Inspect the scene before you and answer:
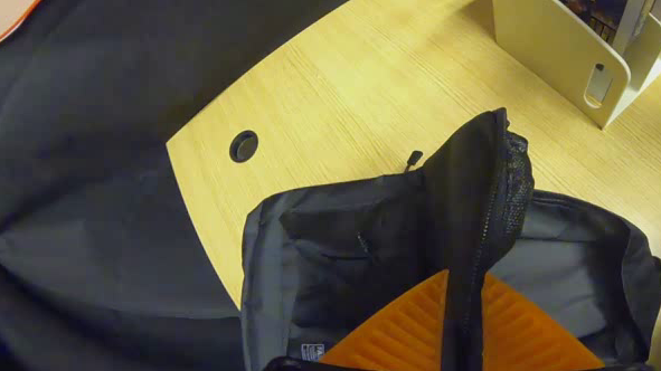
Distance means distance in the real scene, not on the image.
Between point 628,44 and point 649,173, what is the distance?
0.185m

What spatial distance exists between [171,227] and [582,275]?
69.9 centimetres

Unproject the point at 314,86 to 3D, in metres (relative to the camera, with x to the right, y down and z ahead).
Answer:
(-0.030, -0.168, 0.533)

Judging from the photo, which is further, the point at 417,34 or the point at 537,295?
the point at 417,34

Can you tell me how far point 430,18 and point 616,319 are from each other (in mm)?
544

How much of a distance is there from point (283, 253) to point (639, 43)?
0.482 metres

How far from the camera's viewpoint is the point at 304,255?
37.2cm

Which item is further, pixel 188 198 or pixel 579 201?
pixel 188 198

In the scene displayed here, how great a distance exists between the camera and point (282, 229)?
39.2 cm

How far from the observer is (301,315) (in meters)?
0.346

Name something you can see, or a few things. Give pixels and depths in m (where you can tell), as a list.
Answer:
- table (374, 75): 0.495 m
- schoolbag (440, 256)

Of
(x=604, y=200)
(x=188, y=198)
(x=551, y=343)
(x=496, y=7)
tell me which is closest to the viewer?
(x=551, y=343)

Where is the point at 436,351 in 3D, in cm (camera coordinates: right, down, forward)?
(2.5, 5.5, 9.0)

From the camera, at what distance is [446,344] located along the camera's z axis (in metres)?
0.091

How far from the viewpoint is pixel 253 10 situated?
0.481 meters

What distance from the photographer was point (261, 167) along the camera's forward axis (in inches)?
20.64

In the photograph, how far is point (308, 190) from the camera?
1.344 ft

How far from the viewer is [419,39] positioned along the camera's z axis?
1.596 feet
